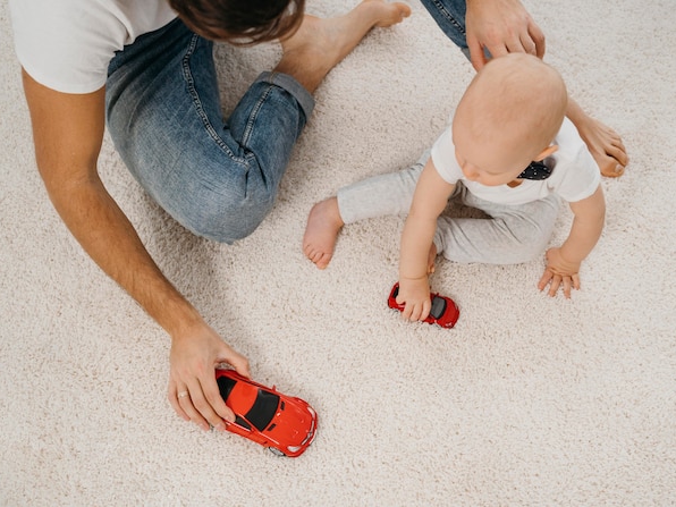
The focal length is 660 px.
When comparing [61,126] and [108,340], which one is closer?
[61,126]

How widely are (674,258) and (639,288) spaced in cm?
9

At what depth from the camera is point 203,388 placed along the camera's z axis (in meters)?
0.97

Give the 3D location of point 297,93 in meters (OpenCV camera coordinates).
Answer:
(-0.07, -0.28, 1.16)

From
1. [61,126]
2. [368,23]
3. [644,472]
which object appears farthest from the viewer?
[368,23]

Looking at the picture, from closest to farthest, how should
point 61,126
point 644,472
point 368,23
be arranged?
point 61,126, point 644,472, point 368,23

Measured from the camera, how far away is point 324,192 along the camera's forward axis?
124cm

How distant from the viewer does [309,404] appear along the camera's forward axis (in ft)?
3.65

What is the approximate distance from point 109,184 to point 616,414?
0.98m

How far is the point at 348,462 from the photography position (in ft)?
3.55

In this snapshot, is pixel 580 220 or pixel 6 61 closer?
pixel 580 220

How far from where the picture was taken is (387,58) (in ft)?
4.35

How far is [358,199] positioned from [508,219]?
26 cm

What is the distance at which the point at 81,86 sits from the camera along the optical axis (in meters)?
0.83

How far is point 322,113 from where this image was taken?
1287 mm

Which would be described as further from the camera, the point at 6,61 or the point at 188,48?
the point at 6,61

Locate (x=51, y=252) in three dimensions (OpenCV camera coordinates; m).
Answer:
(-0.52, 0.00, 1.21)

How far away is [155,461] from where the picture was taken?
3.59ft

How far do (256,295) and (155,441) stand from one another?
30 cm

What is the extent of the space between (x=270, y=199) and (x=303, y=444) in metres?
0.40

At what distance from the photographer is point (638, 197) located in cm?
121

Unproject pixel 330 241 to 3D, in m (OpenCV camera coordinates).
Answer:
(-0.01, -0.02, 1.17)

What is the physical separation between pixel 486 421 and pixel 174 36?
80 centimetres
